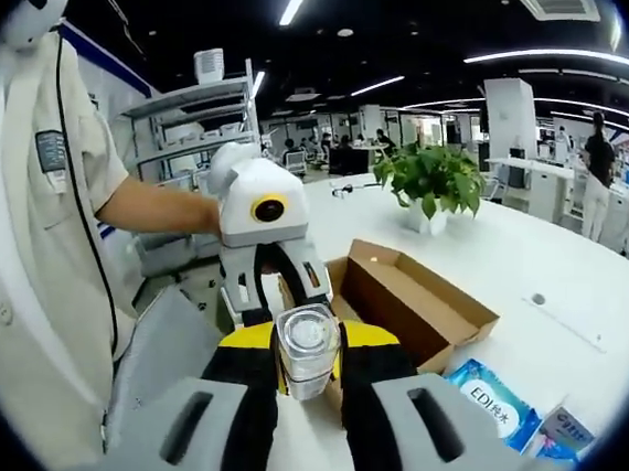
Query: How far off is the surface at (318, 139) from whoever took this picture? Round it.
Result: Roughly 19 feet
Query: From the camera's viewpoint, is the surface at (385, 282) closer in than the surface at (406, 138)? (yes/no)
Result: Yes
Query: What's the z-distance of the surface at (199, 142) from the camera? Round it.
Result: Roughly 6 feet
